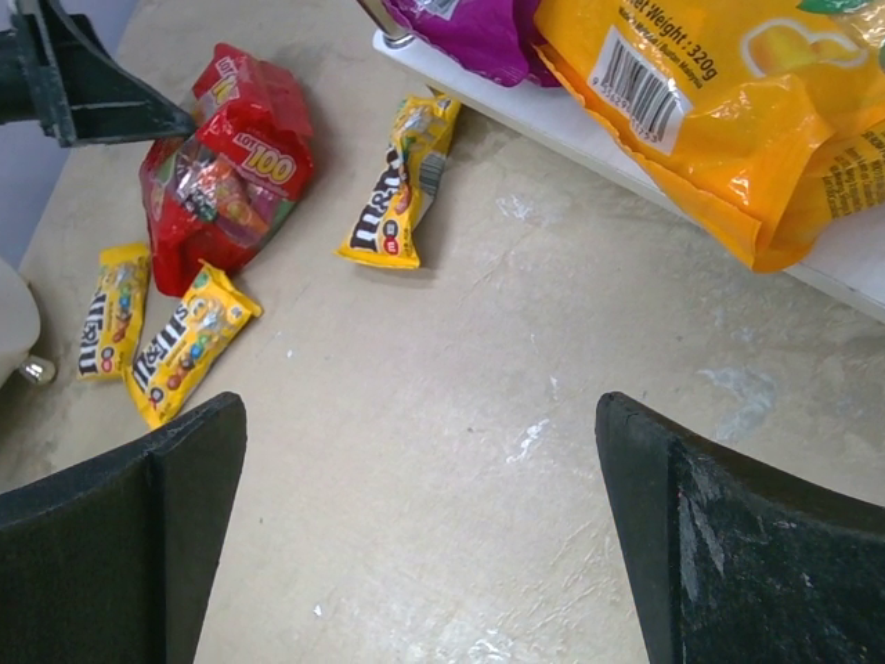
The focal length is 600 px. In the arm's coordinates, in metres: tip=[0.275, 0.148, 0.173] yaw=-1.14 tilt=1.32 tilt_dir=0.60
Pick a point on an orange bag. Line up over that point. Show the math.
Orange bag: at (730, 125)
Going straight down, the gripper lands at: (615, 483)
Offset right in the picture ~ 0.080 m
Offset up in the picture ~ 0.085 m
Picture right, in the arm's axes = (cos(yaw), sin(yaw)) = (cos(-1.14), sin(-1.14)) = (0.418, -0.909)
Picture up, in the arm's axes = (-sin(yaw), cos(yaw)) = (0.909, 0.418)
Move = offset right * picture right + offset up * picture up = 0.080 * (0.418, -0.909) + 0.085 * (0.909, 0.418) = (0.111, -0.037) m
Target = tip + move = (0.275, 0.148) + (0.111, -0.037) = (0.386, 0.111) m
Length of the move = sqrt(0.111**2 + (-0.037)**2) = 0.117 m
Lined up before moving (within 0.02 m)? 0.117 >= 0.02, so no
